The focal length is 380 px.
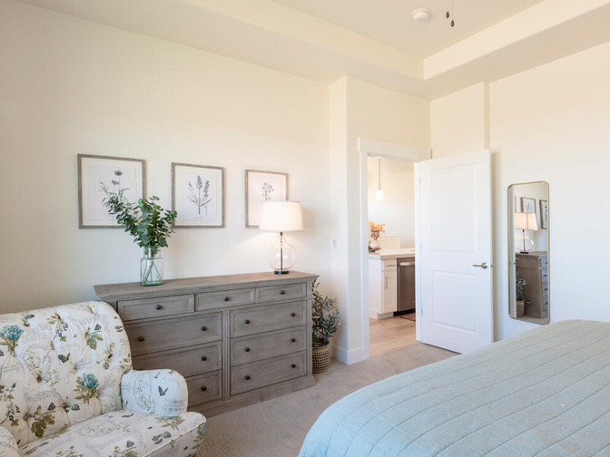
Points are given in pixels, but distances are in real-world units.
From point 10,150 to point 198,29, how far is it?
1442mm

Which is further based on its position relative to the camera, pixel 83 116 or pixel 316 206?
pixel 316 206

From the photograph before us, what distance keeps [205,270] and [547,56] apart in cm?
337

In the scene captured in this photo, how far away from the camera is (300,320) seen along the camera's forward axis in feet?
9.98

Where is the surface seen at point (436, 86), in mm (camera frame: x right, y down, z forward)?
(1353, -1443, 3802)

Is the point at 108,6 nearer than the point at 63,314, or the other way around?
the point at 63,314

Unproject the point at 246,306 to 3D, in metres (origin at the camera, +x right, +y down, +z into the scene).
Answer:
(-0.40, 0.56, 2.79)

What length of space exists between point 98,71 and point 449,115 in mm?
3218

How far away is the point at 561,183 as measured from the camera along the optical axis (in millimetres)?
3166

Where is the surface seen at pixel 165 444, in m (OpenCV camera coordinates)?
(-0.58, 0.92, 1.68)

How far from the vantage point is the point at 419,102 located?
13.6 ft

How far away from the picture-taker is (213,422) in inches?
101

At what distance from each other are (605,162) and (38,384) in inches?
156

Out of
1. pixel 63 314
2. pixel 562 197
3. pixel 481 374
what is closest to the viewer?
pixel 481 374

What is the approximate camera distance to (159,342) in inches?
97.4

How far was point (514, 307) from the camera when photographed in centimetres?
350

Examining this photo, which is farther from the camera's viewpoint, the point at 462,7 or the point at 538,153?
the point at 538,153

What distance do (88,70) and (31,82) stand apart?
13.5 inches

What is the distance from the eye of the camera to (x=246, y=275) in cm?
320

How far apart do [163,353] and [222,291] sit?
0.52 m

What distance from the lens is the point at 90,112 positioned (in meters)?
2.77

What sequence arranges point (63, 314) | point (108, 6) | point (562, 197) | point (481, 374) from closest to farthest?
point (481, 374) < point (63, 314) < point (108, 6) < point (562, 197)

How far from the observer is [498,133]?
3.64 meters
